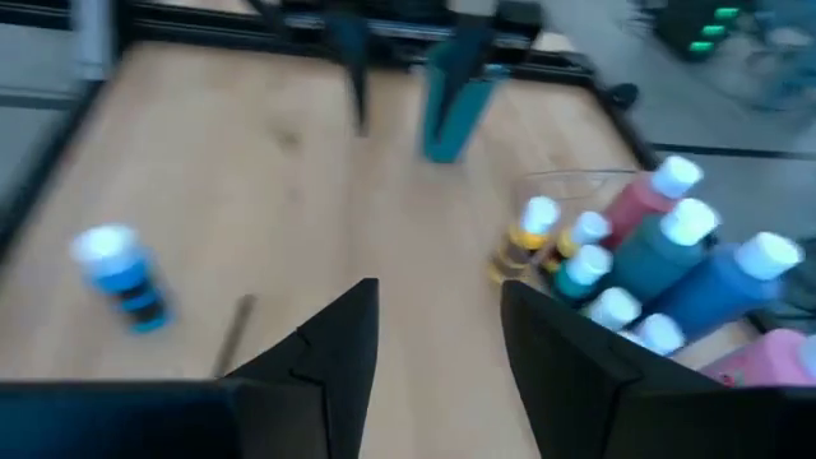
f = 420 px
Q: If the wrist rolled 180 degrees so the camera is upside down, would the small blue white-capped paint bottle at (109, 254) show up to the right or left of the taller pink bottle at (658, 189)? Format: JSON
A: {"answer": "right"}
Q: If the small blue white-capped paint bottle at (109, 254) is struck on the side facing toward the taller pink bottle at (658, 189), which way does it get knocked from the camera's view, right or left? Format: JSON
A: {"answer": "left"}
